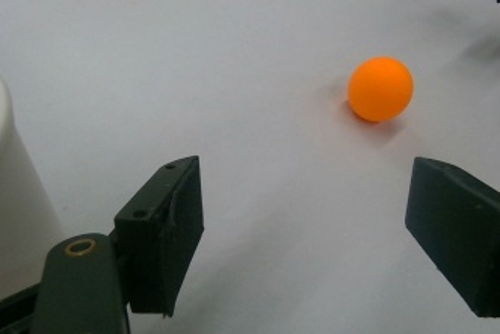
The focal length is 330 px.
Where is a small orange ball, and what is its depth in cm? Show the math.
Location: (378, 88)
Edges: (346, 89), (413, 89)
Size in the image = 413 - 346 = 67 px
Real size ≈ 4.0 cm
Distance = focal length · real size / size in the image = 330 · 4.0 / 67 = 19.7 cm
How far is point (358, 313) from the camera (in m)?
0.15
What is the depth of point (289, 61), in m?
0.24
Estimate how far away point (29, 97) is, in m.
0.18
